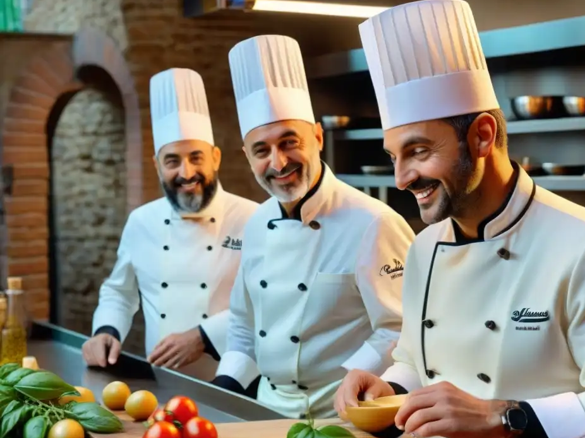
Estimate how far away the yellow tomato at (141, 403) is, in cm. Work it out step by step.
Endpoints: (150, 391), (130, 417)
Actual span ≈ 7.7 cm
Span in the image = sqrt((150 - 130)^2 + (417 - 391)^2) = 33 px
Focal length ≈ 910 px
Depth = focal length * actual span / span in the image = 910 * 7.7 / 33 = 212.3 cm
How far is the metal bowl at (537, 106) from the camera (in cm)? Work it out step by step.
Endpoints: (511, 108), (563, 104)
Actual span ≈ 22.3 cm
Span in the image = sqrt((563 - 511)^2 + (108 - 104)^2) = 52 px
Depth = focal length * actual span / span in the image = 910 * 22.3 / 52 = 390.2 cm
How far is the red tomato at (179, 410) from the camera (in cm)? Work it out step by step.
Endpoints: (171, 420), (196, 404)
Actual span ≈ 6.3 cm
Span in the image = sqrt((196 - 171)^2 + (420 - 404)^2) = 30 px
Depth = focal length * actual span / span in the image = 910 * 6.3 / 30 = 191.1 cm
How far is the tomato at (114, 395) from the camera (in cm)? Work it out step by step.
Endpoints: (116, 380), (116, 410)
Actual span ≈ 7.7 cm
Span in the image = 410 - 380 = 30 px
Depth = focal length * actual span / span in the image = 910 * 7.7 / 30 = 233.6 cm
